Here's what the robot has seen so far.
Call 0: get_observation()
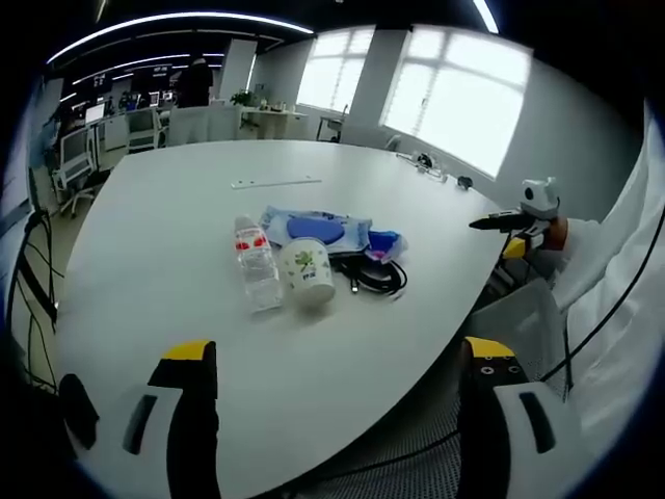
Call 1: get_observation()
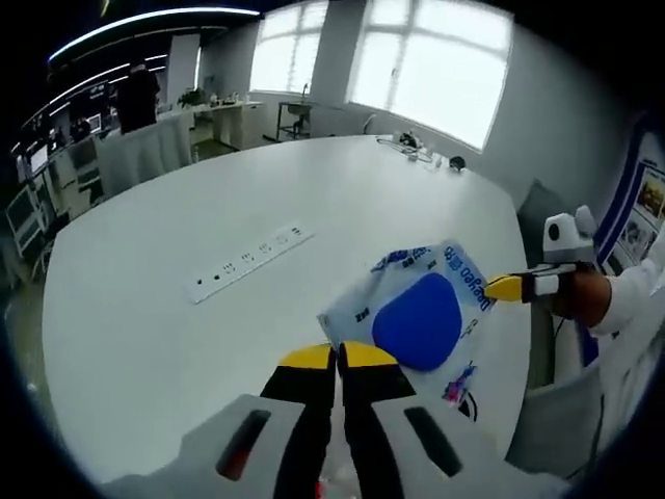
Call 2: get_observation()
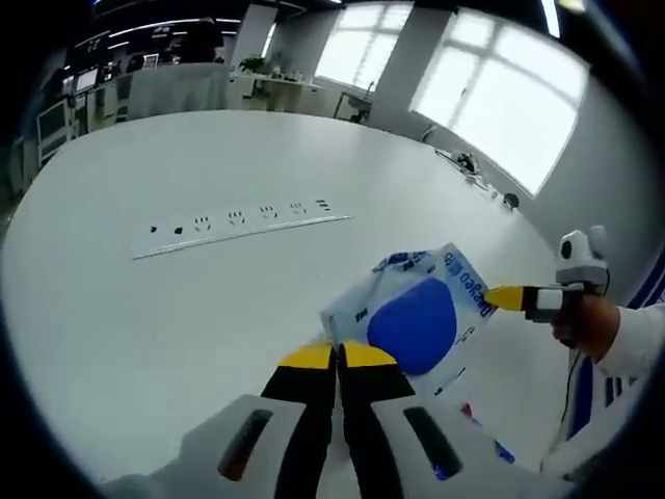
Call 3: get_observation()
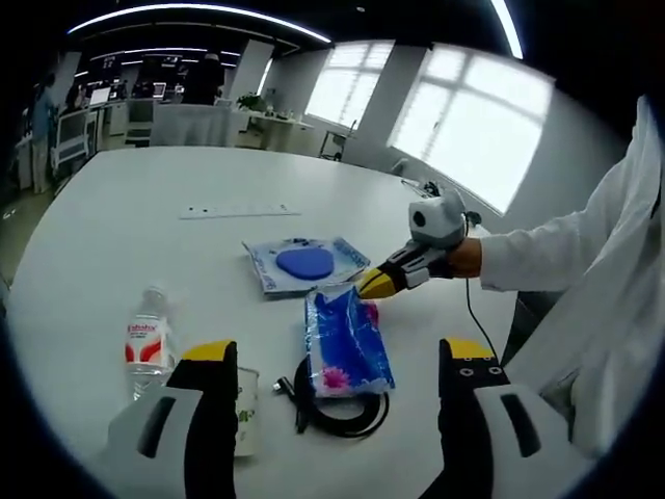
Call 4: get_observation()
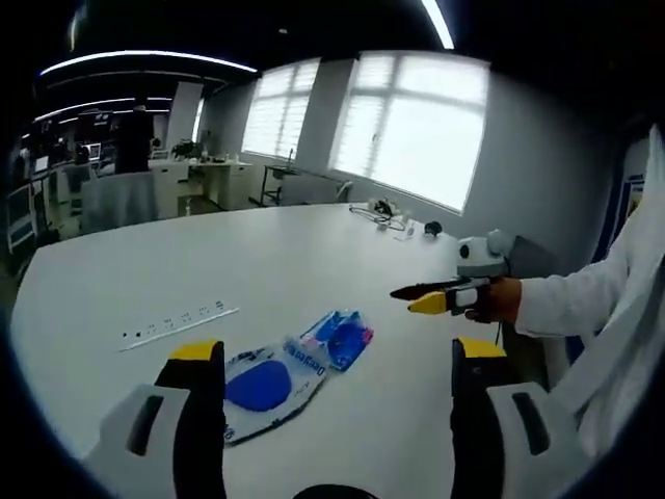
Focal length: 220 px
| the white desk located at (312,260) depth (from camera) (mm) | 701 |
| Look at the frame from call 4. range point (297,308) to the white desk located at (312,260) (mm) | 247 |
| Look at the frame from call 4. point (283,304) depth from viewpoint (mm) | 473 |
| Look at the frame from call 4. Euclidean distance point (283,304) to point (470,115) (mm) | 2362 |
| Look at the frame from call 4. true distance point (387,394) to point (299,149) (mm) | 3190 |
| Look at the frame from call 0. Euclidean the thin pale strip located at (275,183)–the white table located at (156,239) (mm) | 375 |
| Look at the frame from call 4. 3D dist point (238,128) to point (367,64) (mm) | 3056 |
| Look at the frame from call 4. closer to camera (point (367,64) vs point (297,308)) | point (297,308) |
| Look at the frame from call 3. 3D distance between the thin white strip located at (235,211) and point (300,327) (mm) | 305 |
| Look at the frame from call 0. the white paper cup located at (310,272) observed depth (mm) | 276 |
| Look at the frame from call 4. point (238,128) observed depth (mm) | 3834 |
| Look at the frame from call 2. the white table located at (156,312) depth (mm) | 129 |
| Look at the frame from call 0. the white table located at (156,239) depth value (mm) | 303 |
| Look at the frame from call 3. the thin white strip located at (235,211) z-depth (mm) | 441 |
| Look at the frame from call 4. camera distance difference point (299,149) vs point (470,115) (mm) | 1316 |
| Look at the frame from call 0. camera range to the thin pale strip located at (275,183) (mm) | 597 |
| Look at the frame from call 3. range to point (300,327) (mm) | 277 |
